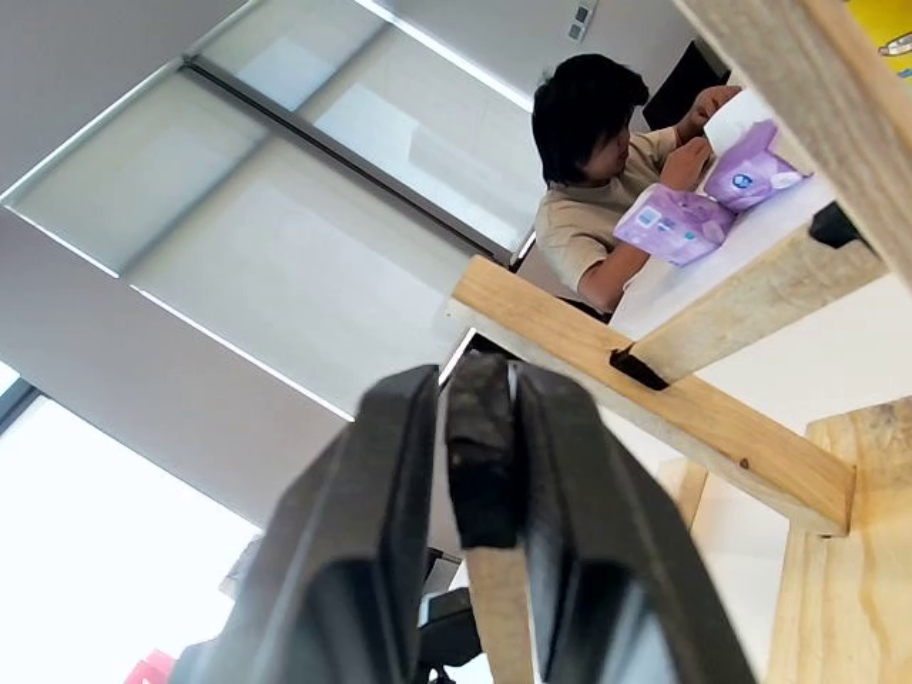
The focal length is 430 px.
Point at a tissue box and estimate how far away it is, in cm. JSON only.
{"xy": [679, 227], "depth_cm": 58.8}
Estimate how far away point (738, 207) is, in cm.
56.7
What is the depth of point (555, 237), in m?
1.01
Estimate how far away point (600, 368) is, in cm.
20.9
